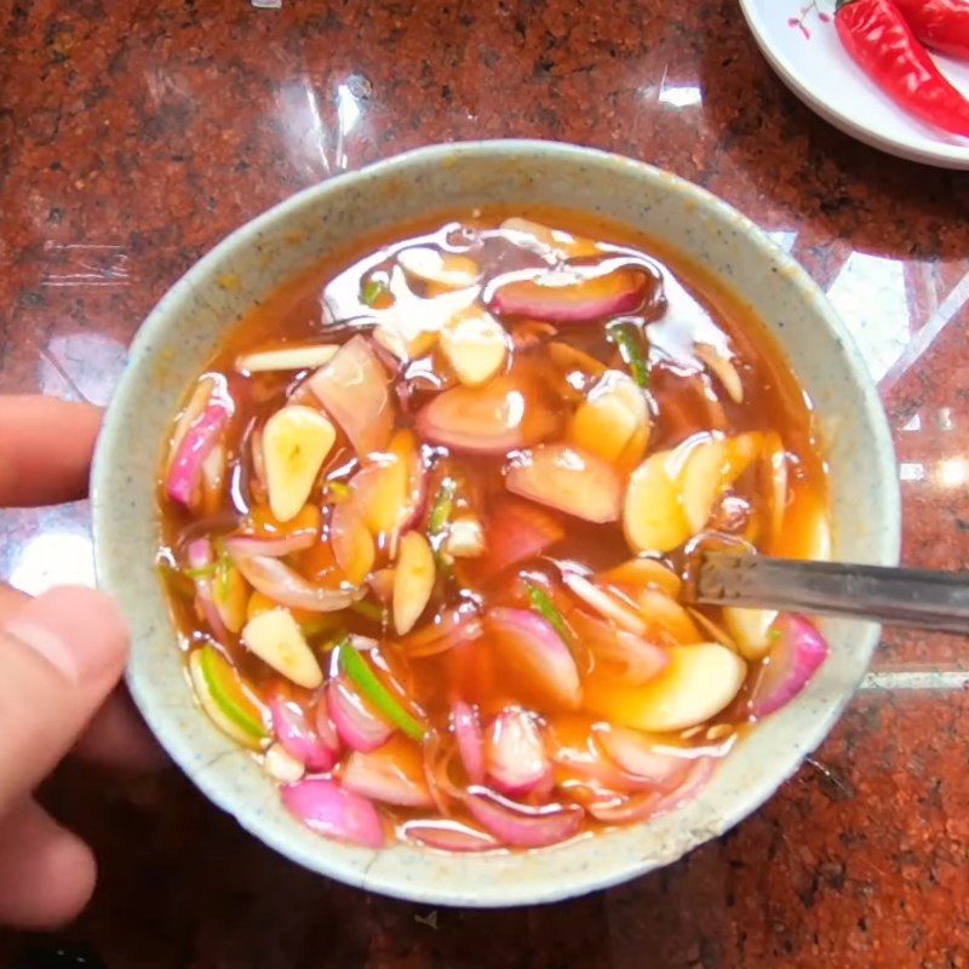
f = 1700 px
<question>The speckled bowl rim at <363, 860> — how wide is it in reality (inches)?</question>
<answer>~4.3 in.</answer>
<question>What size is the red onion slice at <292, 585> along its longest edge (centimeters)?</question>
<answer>~1.8 cm.</answer>
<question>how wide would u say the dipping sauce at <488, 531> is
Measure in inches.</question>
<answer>~3.9 in.</answer>
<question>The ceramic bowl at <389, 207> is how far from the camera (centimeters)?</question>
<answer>~25.6 cm.</answer>
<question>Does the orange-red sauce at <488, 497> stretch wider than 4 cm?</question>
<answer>Yes.</answer>
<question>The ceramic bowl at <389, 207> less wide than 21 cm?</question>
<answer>Yes.</answer>
